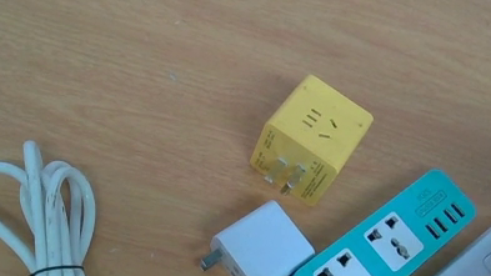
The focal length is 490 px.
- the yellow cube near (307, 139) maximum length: 80 mm
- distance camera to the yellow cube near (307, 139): 327 mm
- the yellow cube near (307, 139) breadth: 57 mm
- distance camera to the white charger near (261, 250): 319 mm
